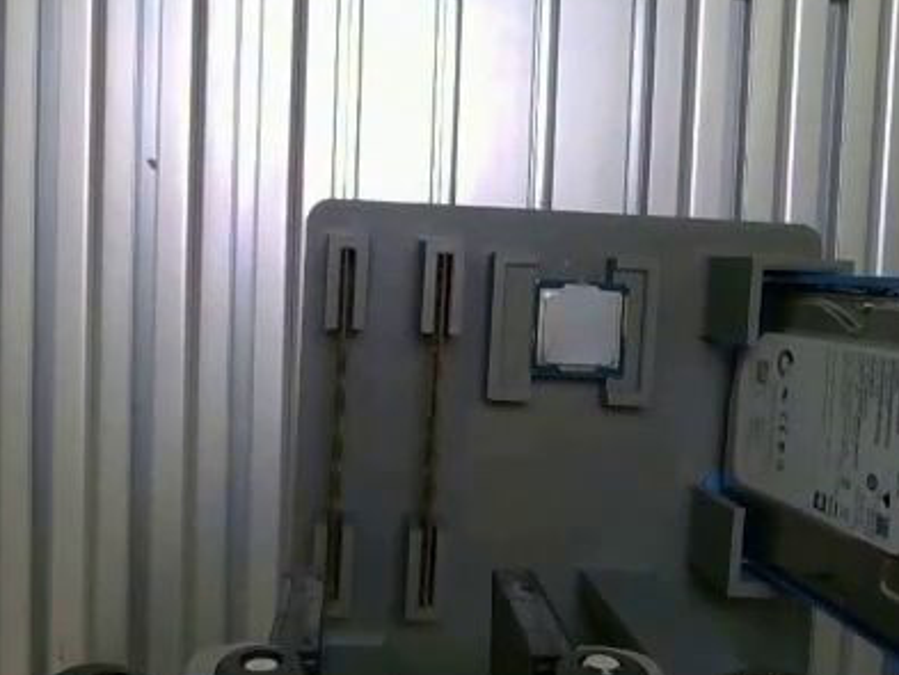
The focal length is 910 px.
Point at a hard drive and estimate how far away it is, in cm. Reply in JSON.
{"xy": [897, 479], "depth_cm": 25.7}
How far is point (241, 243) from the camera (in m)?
0.361
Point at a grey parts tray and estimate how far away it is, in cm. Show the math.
Pixel: (566, 461)
Edges: (299, 439), (719, 457)
Span in the image = √((719 - 299)² + (457 - 439)²) = 420 px
Real span ≈ 16.9 cm
Distance from the camera = focal length · real span / span in the image = 910 · 16.9 / 420 = 36.6 cm
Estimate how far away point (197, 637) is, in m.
0.367
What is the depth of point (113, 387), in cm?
36.3
